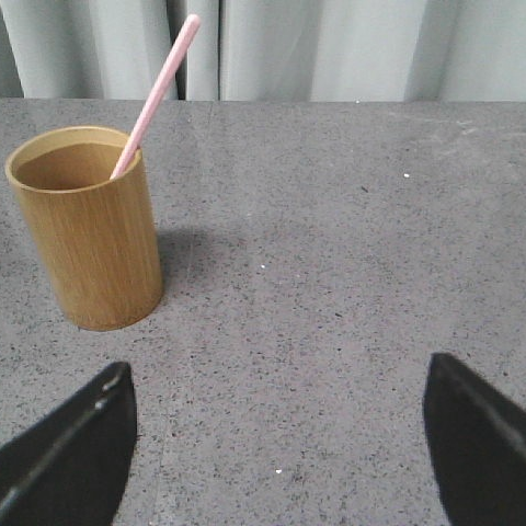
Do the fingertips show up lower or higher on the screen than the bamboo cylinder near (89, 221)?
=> The fingertips are lower in the image.
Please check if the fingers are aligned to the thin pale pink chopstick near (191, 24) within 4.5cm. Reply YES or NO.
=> NO.
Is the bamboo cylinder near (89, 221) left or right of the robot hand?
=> From what I can see, left.
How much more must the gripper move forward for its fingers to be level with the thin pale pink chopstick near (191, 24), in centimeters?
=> Close to 23.9cm.
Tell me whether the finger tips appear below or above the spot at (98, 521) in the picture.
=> In the picture, the finger tips are above the spot at (98, 521).
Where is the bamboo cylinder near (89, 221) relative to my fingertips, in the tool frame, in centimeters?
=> The gripper should go 12.1cm left, 3.0cm down and 21.9cm forward.
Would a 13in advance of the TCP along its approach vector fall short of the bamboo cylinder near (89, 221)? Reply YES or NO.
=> NO.
